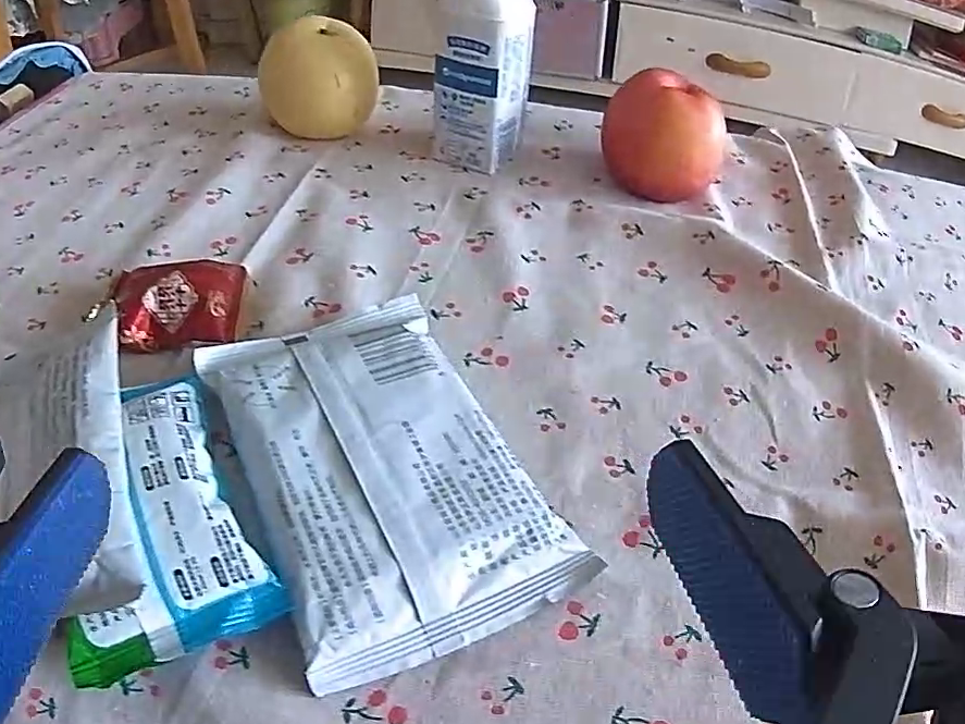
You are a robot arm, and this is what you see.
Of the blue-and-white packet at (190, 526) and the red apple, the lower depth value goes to the blue-and-white packet.
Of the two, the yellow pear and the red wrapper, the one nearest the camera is the red wrapper.
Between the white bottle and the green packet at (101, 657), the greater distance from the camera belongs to the white bottle.
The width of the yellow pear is 0.080m.
